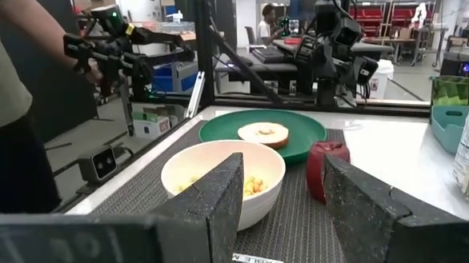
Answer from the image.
Query: How far is the bowl at (190, 163) displaced sideways from the gripper fingers?
Result: Left by 0.112 metres.
Query: How far is the bowl at (190, 163) beyond where the jaws currently end, along the gripper axis?
Result: Approximately 0.235 metres.
